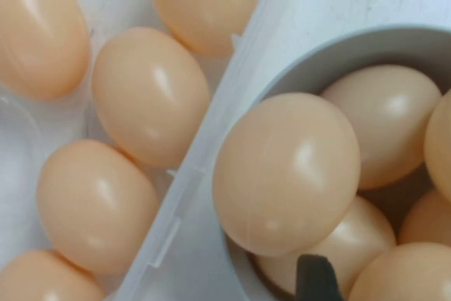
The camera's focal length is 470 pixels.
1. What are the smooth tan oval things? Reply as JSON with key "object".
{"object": "eggs"}
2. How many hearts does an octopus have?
An octopus has three hearts.
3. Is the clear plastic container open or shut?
Open
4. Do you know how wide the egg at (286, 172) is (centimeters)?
approximately 4.2 cm
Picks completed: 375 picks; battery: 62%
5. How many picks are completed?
375 picks
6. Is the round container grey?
Yes, the round container is grey.
